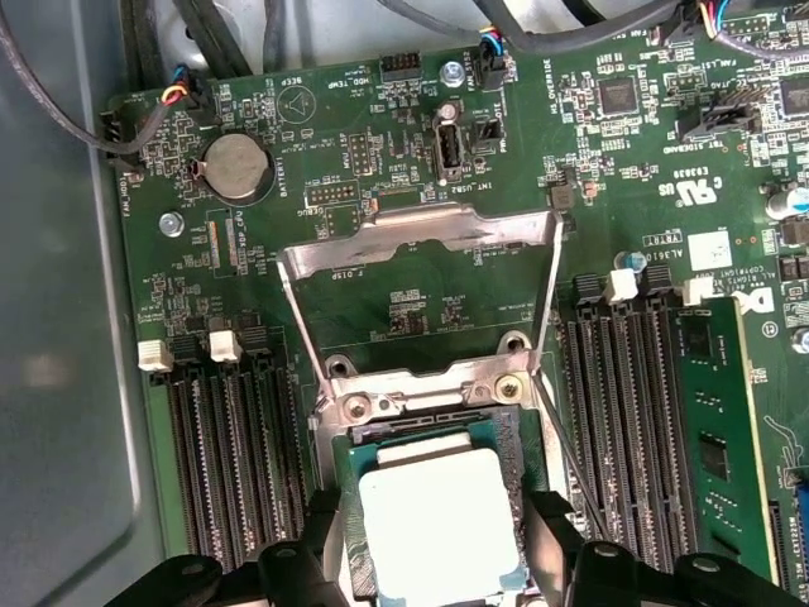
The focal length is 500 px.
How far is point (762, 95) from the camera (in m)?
0.157
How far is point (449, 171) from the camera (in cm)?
14.8
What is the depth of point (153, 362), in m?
0.139
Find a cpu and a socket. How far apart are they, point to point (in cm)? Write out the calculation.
Cpu: at (439, 519), depth ≈ 14.8 cm
Socket: at (331, 419), depth ≈ 15.4 cm
Difference across the image ≈ 4.3 cm
Depth difference = 15.4 − 14.8 = 0.6 cm
Distance = √(difference across the image² + depth difference²) = √(4.3² + 0.6²) = 4.3 cm
